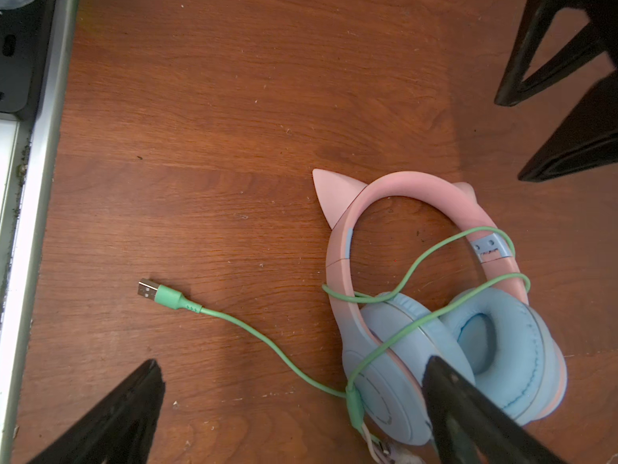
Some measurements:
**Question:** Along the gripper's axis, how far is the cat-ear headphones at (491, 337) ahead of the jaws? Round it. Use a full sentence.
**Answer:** Ignoring sideways offset, the cat-ear headphones at (491, 337) is ahead of the fingertips along the gripper's axis by 7 cm.

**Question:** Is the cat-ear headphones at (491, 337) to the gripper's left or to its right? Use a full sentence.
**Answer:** To grasp the cat-ear headphones at (491, 337), the jaws have to slide right.

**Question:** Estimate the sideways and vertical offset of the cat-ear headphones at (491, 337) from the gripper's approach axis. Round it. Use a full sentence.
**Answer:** The alignment correction needed for the cat-ear headphones at (491, 337) in the gripper frame is 15 cm right and 7 cm down.

